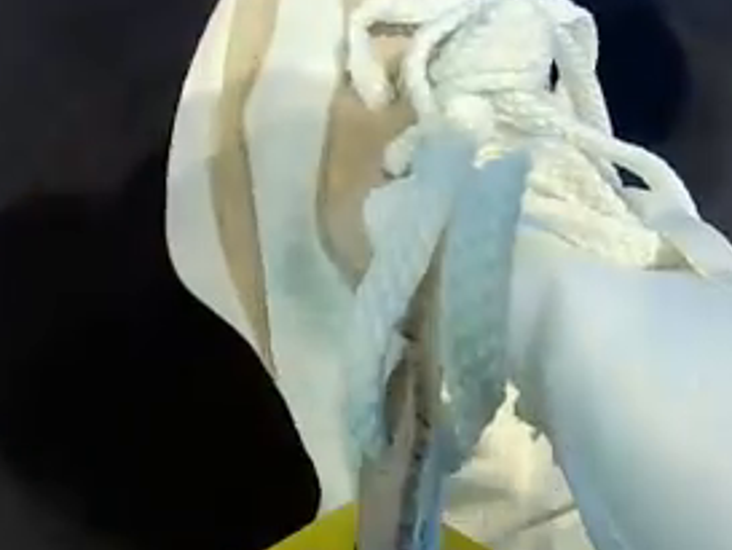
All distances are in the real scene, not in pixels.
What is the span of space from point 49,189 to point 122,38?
6.2cm

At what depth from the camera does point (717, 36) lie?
0.235m

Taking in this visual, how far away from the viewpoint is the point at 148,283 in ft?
0.611

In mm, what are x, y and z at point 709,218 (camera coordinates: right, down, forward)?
(159, -27, 228)

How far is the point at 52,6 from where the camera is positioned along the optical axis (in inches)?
7.15

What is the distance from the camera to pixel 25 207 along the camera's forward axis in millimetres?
179

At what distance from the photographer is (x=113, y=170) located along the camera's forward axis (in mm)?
185

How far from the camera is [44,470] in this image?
176 mm

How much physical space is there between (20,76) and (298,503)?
19.3 centimetres

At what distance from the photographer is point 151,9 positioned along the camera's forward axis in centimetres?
18.9

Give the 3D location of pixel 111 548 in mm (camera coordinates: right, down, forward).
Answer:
(-96, 101, 179)

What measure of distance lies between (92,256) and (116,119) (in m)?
0.050

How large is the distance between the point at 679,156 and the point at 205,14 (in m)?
0.210

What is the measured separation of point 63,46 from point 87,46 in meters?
0.010

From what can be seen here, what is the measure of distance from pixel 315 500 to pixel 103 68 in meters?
0.177

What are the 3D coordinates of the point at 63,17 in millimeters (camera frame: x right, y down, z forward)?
(-119, -101, 183)

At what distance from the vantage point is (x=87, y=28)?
0.604 feet

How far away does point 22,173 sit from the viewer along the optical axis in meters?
0.179
